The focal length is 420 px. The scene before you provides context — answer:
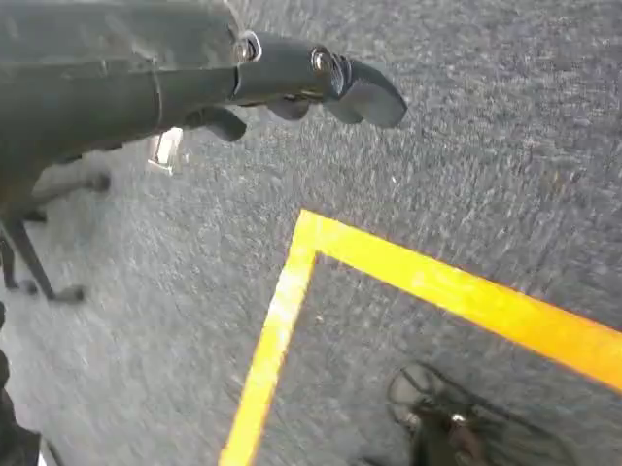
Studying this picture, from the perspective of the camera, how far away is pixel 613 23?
1.061 feet

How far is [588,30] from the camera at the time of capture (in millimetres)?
332

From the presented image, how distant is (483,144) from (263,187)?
0.253m

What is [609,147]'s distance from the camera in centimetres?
31.4

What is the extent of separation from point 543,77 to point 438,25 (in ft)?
0.374

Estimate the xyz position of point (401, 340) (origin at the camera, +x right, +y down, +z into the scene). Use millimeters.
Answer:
(83, 99, 390)

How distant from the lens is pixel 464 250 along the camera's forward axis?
366 mm

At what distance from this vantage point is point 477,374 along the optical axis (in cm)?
34.8

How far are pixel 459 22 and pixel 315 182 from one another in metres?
0.205

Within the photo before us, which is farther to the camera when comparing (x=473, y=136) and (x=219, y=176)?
(x=219, y=176)

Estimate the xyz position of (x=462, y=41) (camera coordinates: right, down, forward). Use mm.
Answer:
(138, -176, 391)

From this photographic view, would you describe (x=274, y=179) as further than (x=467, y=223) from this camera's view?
Yes

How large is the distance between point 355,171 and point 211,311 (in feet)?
0.865

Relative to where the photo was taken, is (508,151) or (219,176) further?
(219,176)

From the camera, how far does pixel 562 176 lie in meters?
0.330

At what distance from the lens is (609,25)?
325 mm

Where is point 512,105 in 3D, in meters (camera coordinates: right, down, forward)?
(0.168, -0.107, 0.357)

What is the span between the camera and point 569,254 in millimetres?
321

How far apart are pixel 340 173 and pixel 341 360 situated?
0.194 metres

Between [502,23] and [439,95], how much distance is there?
0.251 feet

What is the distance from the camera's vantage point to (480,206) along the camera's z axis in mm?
363
